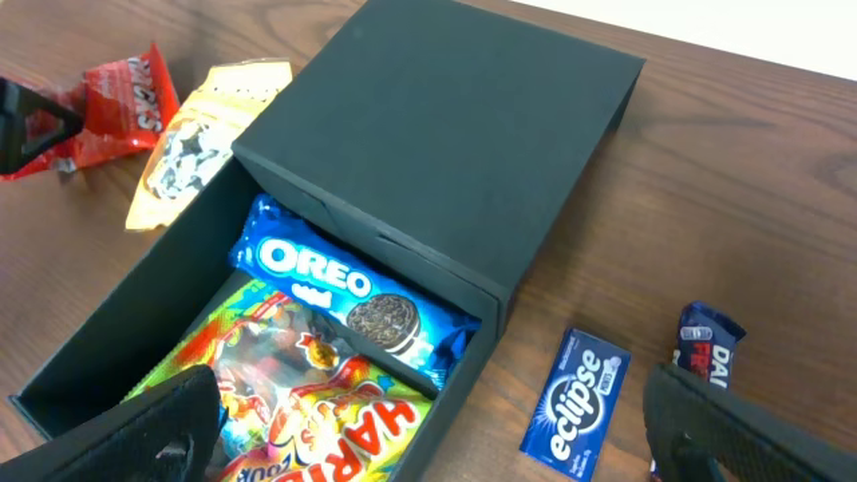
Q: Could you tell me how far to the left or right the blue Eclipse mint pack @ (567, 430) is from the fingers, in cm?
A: Right: 7.8 centimeters
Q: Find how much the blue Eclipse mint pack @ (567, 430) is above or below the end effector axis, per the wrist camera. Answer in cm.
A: Down: 12.4 centimeters
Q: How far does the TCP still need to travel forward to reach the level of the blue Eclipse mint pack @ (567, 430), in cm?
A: Roughly 10.2 centimeters
